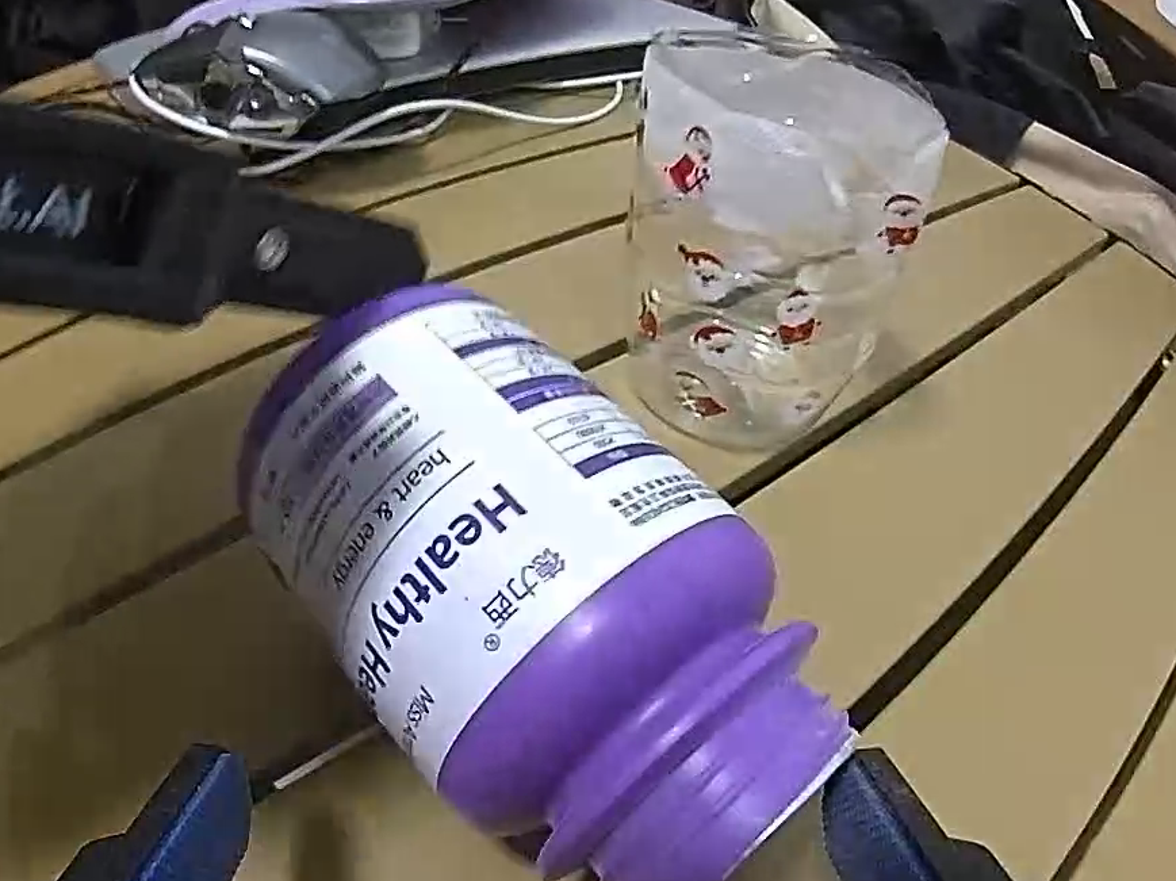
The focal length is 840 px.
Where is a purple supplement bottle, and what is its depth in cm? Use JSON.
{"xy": [509, 579], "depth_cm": 10.7}
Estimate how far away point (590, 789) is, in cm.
10.4
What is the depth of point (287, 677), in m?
0.156
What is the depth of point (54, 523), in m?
0.179
